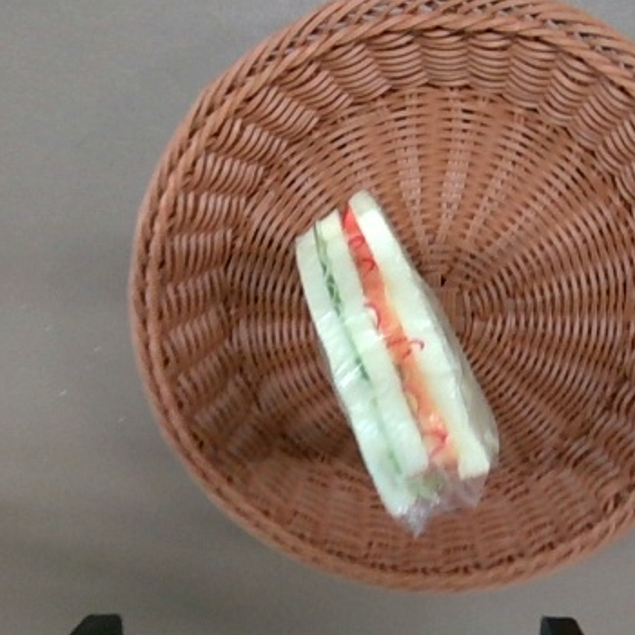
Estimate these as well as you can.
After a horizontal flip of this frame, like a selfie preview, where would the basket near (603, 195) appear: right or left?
Left
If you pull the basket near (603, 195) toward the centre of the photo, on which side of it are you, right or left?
Left
